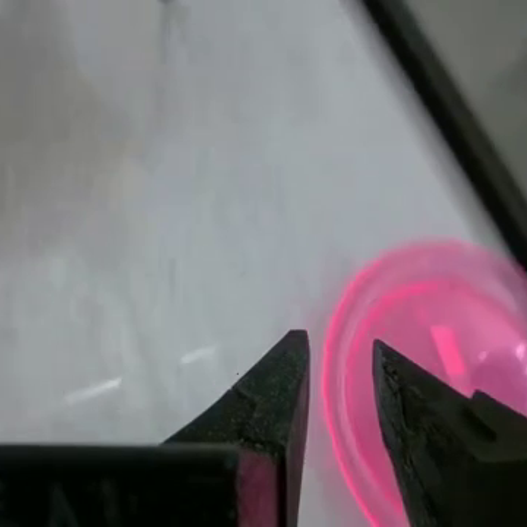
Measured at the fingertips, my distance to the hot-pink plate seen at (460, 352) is 5.6 inches.
